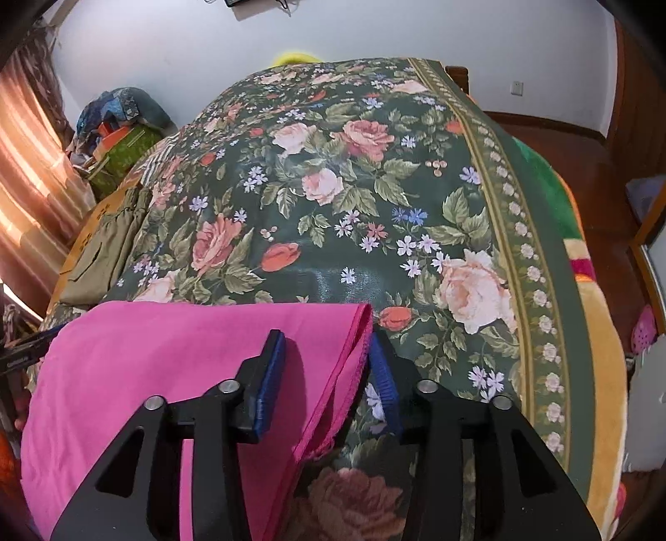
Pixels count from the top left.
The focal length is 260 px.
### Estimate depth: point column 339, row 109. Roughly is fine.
About 233mm

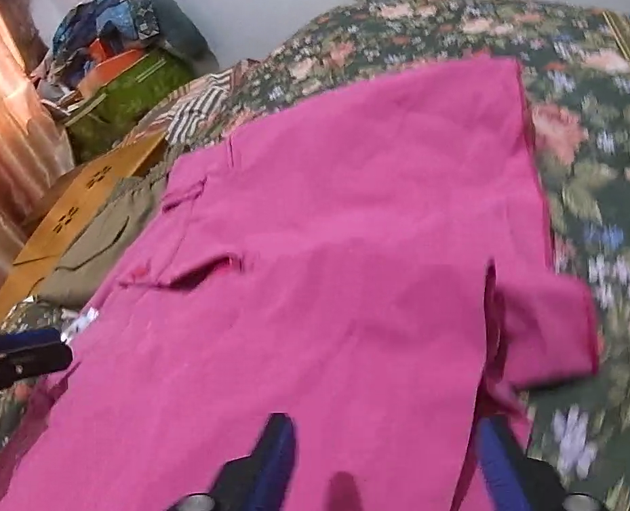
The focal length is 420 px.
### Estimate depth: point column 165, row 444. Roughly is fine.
About 169mm

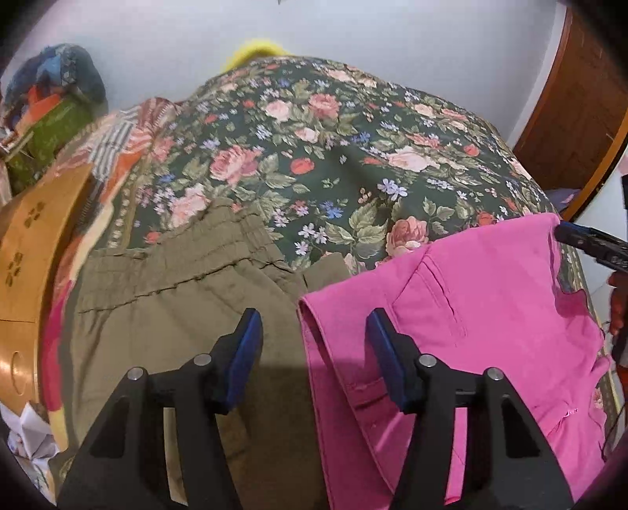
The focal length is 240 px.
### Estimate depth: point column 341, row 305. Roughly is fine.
About 123mm

